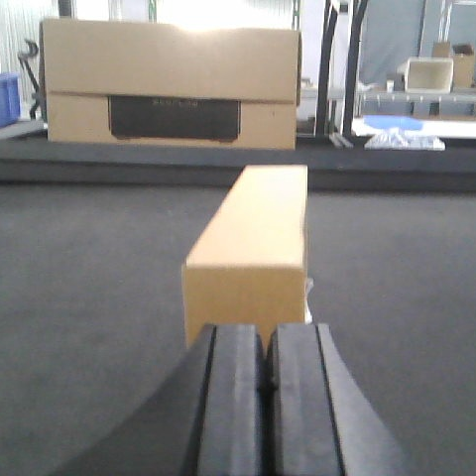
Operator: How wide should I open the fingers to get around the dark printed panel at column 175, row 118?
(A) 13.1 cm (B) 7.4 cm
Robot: B
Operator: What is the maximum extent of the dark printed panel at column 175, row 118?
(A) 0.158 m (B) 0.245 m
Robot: B
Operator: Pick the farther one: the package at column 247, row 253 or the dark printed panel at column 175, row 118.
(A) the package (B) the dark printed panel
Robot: B
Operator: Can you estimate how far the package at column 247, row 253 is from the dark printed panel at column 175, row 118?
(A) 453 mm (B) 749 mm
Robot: B
